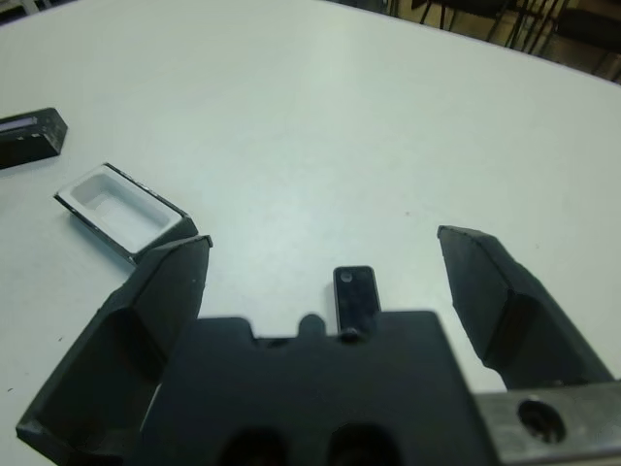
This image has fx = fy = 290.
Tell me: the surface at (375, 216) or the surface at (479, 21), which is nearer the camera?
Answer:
the surface at (375, 216)
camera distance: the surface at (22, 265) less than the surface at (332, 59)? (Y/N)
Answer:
Y
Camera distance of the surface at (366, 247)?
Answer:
~0.221 metres
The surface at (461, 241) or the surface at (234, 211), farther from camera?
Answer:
the surface at (234, 211)
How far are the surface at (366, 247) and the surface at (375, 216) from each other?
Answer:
~0.033 metres
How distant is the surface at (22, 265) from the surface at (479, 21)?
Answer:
~2.593 metres
